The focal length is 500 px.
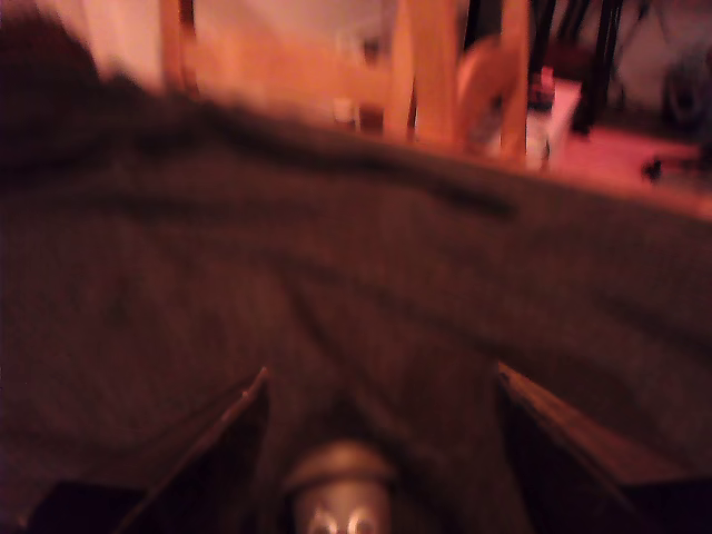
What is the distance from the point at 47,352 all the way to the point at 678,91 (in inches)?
102.81

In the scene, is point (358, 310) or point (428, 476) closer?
point (428, 476)

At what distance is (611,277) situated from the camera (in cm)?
28.8

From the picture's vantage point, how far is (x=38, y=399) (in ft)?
0.676

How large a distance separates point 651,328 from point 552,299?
47 mm

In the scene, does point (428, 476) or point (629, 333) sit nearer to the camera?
point (428, 476)

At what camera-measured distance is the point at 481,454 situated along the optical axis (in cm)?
19.1

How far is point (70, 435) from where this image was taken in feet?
0.632

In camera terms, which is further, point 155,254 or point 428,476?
point 155,254

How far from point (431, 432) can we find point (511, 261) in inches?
5.37

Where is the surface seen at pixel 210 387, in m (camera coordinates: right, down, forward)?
(-0.061, 0.051, 0.215)

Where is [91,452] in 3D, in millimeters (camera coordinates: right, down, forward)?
(-97, 68, 187)

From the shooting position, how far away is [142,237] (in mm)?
306

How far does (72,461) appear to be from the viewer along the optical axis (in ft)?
0.604

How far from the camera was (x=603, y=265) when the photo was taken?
0.978ft

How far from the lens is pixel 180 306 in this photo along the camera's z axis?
25.7 cm

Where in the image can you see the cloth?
[335, 223]

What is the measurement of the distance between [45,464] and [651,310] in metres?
0.282
